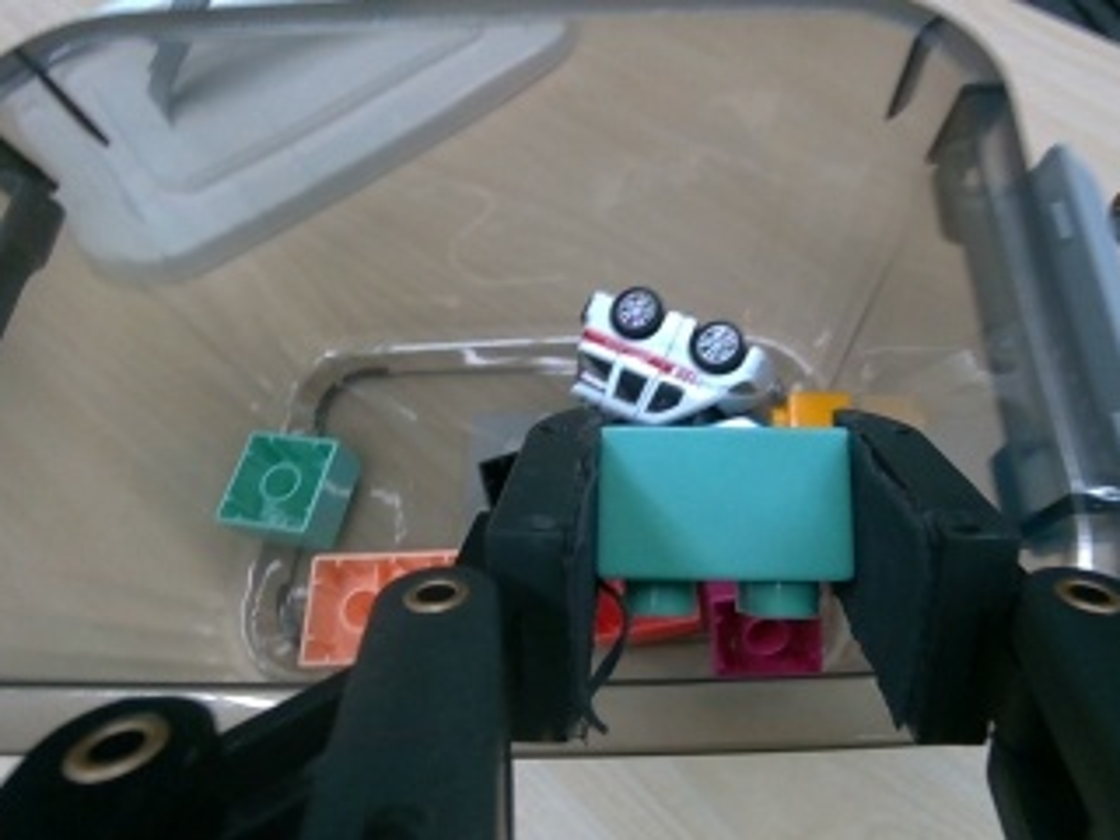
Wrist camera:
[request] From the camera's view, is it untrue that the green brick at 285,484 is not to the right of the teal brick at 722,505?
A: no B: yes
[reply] A
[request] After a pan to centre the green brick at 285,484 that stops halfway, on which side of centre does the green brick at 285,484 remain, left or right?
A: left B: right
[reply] A
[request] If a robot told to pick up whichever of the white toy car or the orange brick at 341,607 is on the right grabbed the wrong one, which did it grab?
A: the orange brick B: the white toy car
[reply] A
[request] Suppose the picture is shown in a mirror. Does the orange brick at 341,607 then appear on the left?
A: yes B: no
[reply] B
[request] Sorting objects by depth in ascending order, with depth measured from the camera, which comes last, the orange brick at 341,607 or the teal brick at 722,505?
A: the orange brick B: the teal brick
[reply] A
